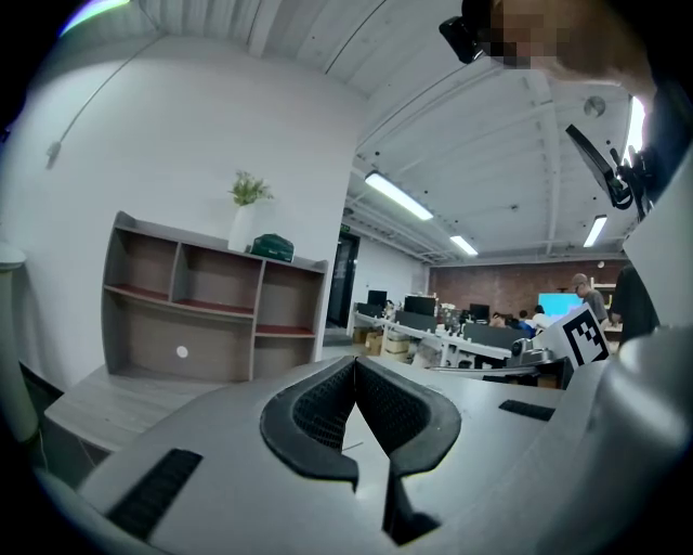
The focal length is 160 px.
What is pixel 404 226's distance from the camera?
336.2cm

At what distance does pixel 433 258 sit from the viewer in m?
4.638

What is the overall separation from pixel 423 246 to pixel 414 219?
4.593ft

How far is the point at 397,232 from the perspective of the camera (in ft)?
12.063

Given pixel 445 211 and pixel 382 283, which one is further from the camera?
pixel 382 283

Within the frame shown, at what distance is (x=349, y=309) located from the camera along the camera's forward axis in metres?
3.632

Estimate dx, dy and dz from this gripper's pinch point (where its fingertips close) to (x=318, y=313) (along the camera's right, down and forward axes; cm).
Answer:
(-13.6, 10.0, 54.9)

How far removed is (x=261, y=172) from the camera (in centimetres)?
62.7

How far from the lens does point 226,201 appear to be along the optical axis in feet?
1.821

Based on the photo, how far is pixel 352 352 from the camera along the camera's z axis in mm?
2919

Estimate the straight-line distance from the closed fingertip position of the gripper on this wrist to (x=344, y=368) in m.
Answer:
0.019

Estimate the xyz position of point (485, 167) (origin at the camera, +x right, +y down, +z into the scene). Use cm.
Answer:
(162.1, -130.7, 139.7)

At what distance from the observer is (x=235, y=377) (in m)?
0.562

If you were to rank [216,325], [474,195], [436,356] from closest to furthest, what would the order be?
[216,325], [474,195], [436,356]

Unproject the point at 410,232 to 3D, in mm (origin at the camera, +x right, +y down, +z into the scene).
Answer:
(1388, -1008, 3530)

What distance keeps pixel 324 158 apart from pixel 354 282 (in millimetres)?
2986

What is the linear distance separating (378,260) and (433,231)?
148.3 centimetres

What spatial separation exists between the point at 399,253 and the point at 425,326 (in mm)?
2585

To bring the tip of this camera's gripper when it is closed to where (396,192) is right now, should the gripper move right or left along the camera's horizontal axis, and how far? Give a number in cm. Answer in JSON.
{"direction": "right", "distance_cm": 53.5}

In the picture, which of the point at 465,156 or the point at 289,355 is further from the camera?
the point at 465,156

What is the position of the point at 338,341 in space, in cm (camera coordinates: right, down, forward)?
(-23.8, 135.5, 324.9)

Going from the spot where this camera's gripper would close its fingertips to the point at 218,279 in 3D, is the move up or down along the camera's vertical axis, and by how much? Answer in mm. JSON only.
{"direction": "up", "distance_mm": 44}

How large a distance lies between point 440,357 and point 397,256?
9.043 ft

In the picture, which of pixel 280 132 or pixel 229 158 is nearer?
pixel 229 158

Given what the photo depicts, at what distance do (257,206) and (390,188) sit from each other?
4.995 ft

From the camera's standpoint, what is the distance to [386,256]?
13.759 feet

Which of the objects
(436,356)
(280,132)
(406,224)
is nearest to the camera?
(280,132)
